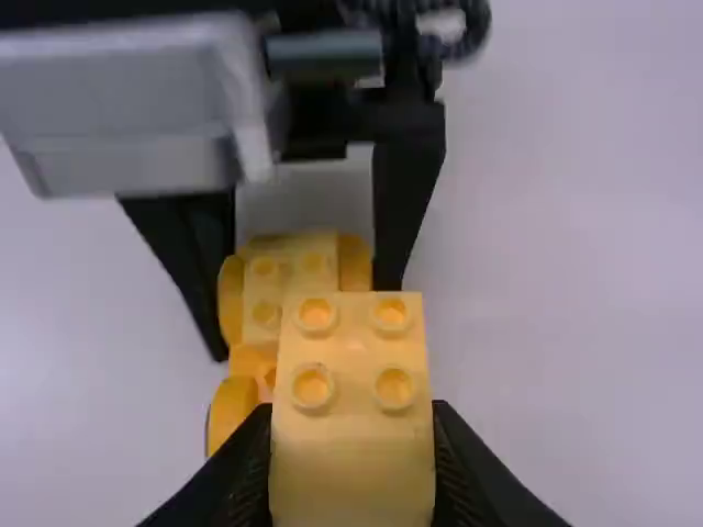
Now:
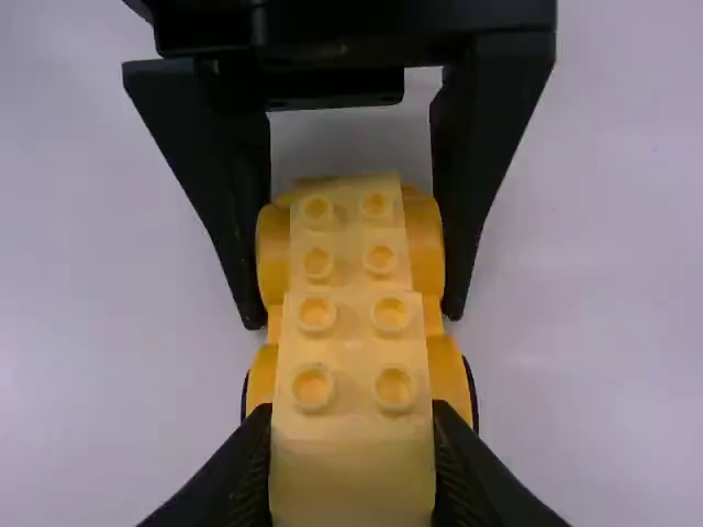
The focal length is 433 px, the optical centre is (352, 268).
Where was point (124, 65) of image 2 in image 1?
moved
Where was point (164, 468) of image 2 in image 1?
[96, 459]
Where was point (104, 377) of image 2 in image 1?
[57, 380]
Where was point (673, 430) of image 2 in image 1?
[530, 454]
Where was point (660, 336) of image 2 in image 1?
[535, 370]
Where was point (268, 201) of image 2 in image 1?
moved
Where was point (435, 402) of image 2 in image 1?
on the gripper
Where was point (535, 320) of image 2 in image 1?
hidden
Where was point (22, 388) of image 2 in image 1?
out of view
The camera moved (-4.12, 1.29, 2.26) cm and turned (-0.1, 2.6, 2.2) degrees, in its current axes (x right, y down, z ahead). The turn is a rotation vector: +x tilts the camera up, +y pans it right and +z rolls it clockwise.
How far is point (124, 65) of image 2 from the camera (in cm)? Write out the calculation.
Same point in image 1: it moved, so can't triangulate
Depth by eye ~ 9.7 cm
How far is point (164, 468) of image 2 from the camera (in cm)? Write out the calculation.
Same point in image 1: (96, 459)
Lens distortion: small
Corrected for the turn = (96, 459) rotated by (0.1, -2.6, -2.2) degrees = (77, 474)
Shift in x = 77 - 164 = -87 px
Pixels from centre = 77 - 352 = -275 px
Depth = (focal length * move right - pixels from centre * move ahead) / shift = (433 * (-4.12) - (-275) * 2.26) / (-87) = (-1783.96 - (-621.5)) / (-87) = -1162.46 / (-87) = 13.4 cm
